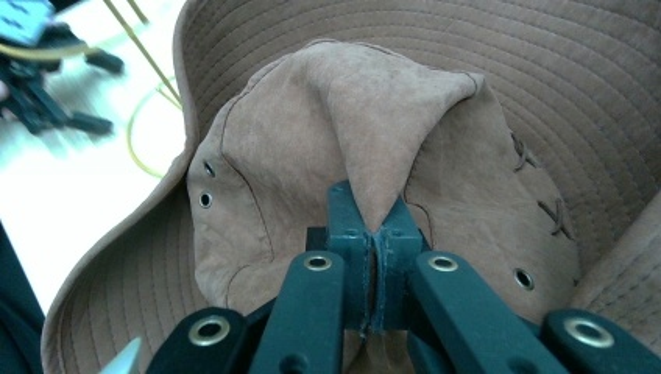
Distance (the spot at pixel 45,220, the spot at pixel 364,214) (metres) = 0.40
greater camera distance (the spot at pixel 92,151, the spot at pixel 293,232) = spot at pixel 92,151
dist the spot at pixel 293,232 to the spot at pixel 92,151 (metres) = 0.35
